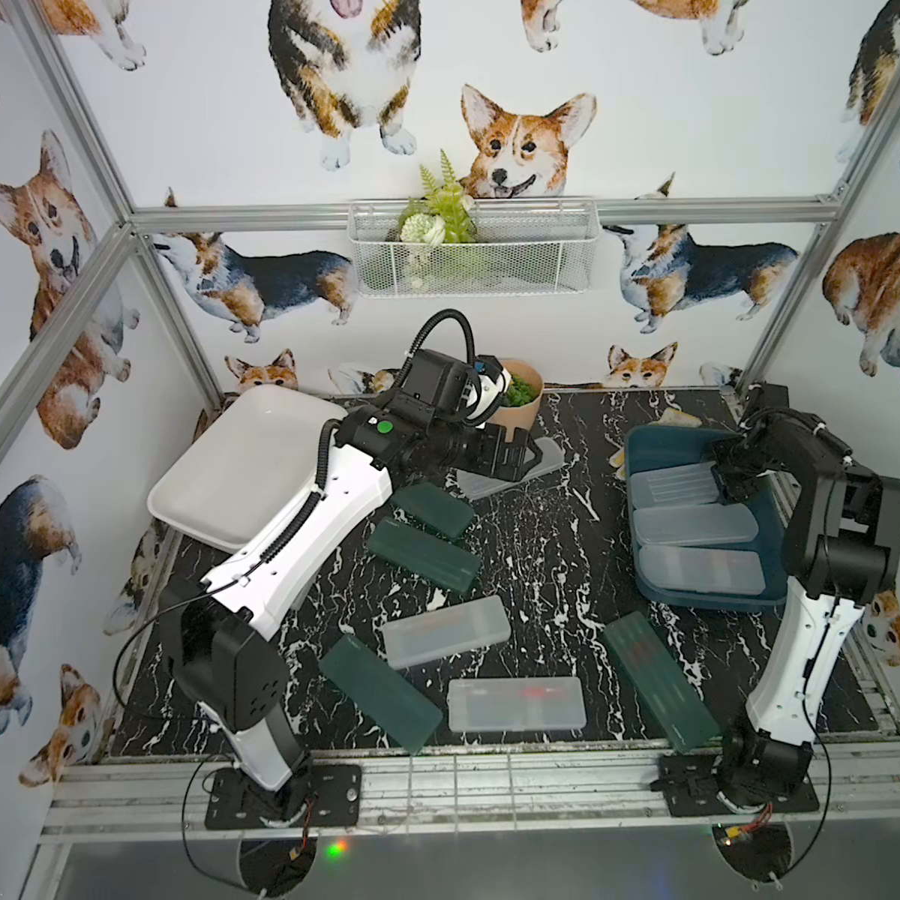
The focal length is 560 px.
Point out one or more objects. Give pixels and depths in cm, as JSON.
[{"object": "clear case with pens", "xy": [415, 637], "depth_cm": 88.7}, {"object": "clear case with red pen", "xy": [518, 703], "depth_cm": 82.4}, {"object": "green fern plant", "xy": [441, 214], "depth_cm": 83.9}, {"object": "aluminium front rail", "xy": [133, 798], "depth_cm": 76.5}, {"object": "white storage tray", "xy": [211, 487], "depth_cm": 109.0}]
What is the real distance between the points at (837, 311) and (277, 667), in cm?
106.2
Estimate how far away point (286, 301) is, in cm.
110.3
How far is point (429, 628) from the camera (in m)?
0.896
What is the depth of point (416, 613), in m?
0.920
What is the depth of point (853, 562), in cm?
58.5
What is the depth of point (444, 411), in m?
0.612
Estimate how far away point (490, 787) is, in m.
0.767
